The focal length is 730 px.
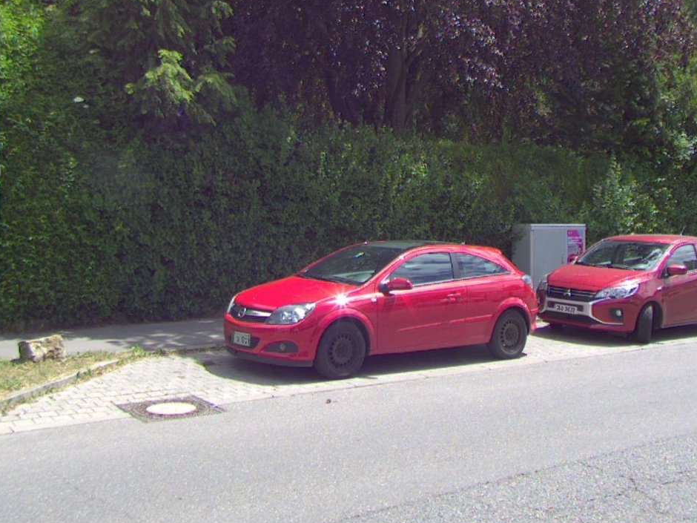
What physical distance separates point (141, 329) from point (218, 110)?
400 centimetres

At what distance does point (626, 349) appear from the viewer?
10.2m

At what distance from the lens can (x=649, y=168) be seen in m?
19.2

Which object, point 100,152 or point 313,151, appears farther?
point 313,151

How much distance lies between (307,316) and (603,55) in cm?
1312

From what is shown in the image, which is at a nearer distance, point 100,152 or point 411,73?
point 100,152

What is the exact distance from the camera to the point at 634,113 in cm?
1889

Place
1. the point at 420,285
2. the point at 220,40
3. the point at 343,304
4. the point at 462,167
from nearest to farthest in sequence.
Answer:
1. the point at 343,304
2. the point at 420,285
3. the point at 220,40
4. the point at 462,167

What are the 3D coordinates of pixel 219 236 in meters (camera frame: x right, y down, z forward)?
(-2.09, -0.39, 11.68)

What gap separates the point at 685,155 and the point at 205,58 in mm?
13366

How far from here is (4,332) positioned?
31.0ft

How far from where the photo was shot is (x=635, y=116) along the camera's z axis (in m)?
18.7

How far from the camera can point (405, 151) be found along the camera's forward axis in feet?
48.2

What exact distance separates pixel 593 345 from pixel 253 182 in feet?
18.7

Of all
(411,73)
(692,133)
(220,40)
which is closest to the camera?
(220,40)

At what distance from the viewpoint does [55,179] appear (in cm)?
1003

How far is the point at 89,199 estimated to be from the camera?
10.2 metres

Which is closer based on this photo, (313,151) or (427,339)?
(427,339)

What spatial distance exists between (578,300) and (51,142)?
7.95m

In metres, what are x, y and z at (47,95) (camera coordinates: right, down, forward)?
(-4.41, -2.32, 10.14)

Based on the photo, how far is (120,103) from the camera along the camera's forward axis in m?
10.9

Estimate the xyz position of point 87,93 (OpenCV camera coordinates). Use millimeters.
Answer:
(-3997, -2454, 10679)

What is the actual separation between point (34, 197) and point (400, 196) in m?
6.79
